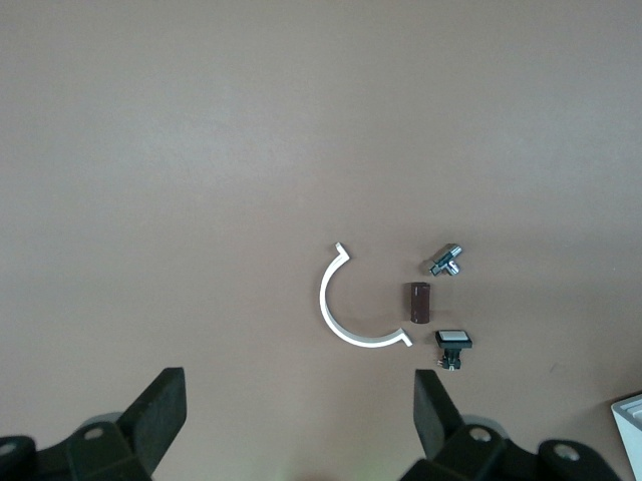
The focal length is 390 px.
Let me know whether point 65,75 is farther from the camera than 0.33m. Answer: Yes.
How far into the scene is point 26,180, counting from the camera (m)? Number only. Answer: 0.629
Find the depth of point 494,285. Report lengths in m. Number only. Answer: 0.621
please estimate depth for point 253,241
Report lengths in m. Number only. Answer: 0.628
Estimate how far point 253,241 lies from point 26,180 in the physical scene. Report lengths in m. Number only. Answer: 0.385
Let me know whether point 607,292 is farther from the camera than 0.9m. Answer: No.
How far away from the viewer does point 568,219 sit (m)? Number only. Answer: 0.600
